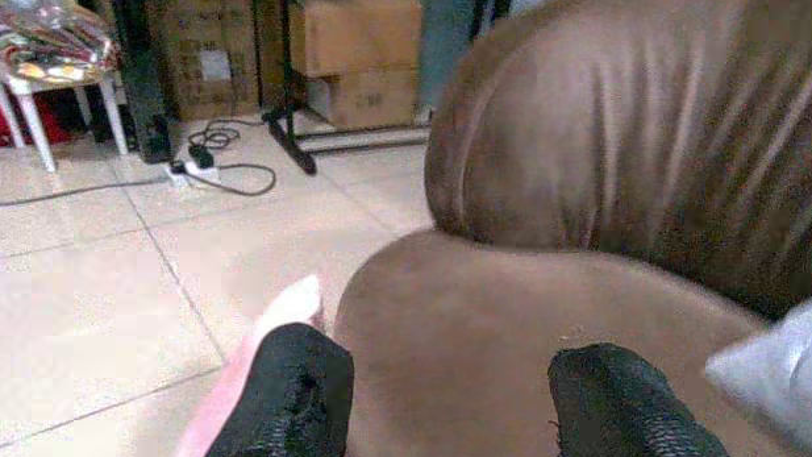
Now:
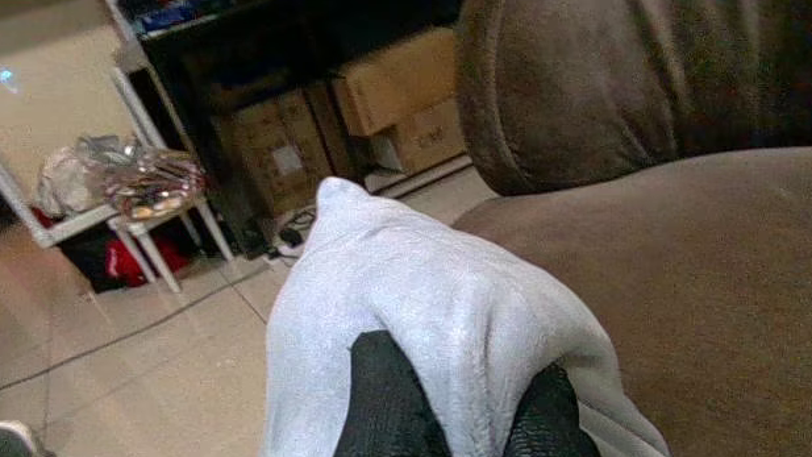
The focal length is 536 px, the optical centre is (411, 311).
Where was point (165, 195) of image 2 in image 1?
[65, 61]
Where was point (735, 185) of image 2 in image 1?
[622, 305]
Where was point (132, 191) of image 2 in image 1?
[22, 41]
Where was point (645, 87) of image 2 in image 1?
[582, 192]
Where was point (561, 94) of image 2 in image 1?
[519, 173]
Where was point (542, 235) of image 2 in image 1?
[474, 301]
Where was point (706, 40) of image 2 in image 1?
[638, 172]
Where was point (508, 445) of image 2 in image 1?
on the gripper
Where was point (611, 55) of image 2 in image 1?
[567, 156]
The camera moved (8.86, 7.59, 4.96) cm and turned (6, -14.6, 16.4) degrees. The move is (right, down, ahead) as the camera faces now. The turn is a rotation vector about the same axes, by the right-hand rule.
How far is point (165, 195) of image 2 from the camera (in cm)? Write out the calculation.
Match in image 1: (65, 61)
Lens distortion: small
With the camera's turn undone = (65, 61) rotated by (-6, 14.6, -16.4) degrees = (202, 224)
Parallax in x = 202 - 165 = 37 px
Pixels from centre = 202 - 411 = -209 px
Depth = (focal length * move right - pixels from centre * move ahead) / parallax = (536 * 8.86 - (-209) * 4.96) / 37 = (4748.96 - (-1036.64)) / 37 = 5785.6 / 37 = 156.4 cm
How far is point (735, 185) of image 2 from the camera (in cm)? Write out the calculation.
Match in image 1: (622, 305)
Lens distortion: small
With the camera's turn undone = (622, 305) rotated by (-6, 14.6, -16.4) degrees = (795, 274)
Parallax in y = 274 - 185 = 89 px
Pixels from centre = 274 - 311 = -37 px
Depth = (focal length * move down - pixels from centre * move ahead) / parallax = (536 * 7.59 - (-37) * 4.96) / 89 = (4068.24 - (-183.52)) / 89 = 4251.76 / 89 = 47.8 cm
